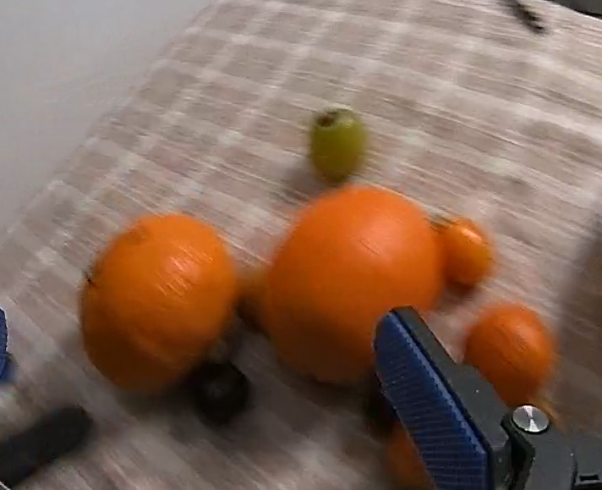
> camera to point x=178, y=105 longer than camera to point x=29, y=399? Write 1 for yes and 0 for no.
1
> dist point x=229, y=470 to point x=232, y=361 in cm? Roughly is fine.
5 cm
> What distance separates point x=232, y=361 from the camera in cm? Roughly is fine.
24 cm
